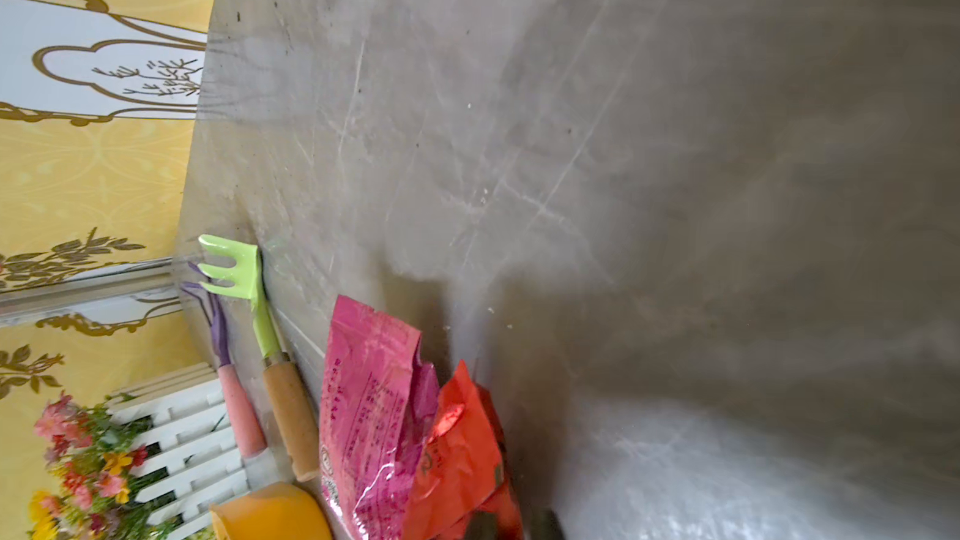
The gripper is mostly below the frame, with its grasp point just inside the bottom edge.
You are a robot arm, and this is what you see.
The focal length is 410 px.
Ignoring sideways offset, the red sachet at x=457, y=455 is ahead of the fingertips along the tool axis by 2.2 centimeters.
The remaining forward travel before the fingers are even with the pink sachet at x=369, y=410 is 6.2 centimeters.
The left-right offset of the pink sachet at x=369, y=410 with respect to the end effector is 5.2 centimeters left.
